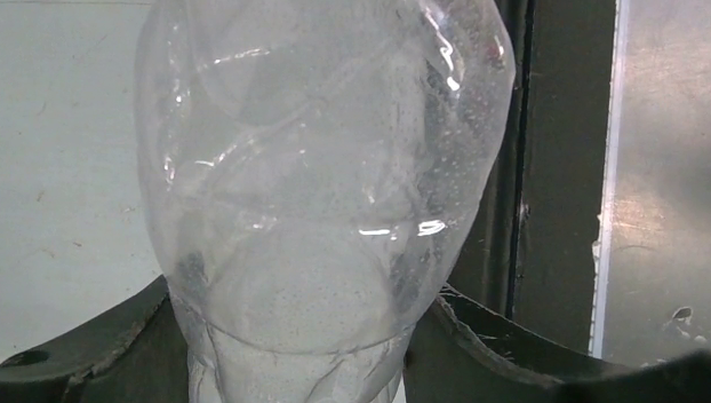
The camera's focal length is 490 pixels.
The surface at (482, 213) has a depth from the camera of 33.7 centimeters.
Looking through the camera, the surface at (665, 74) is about 35.5 centimeters away.
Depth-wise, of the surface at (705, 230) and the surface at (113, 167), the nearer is the surface at (113, 167).
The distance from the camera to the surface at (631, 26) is 34.9 centimeters.
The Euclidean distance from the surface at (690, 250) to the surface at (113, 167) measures 39.6 centimeters.
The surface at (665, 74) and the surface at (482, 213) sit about 16.0 centimeters from each other.
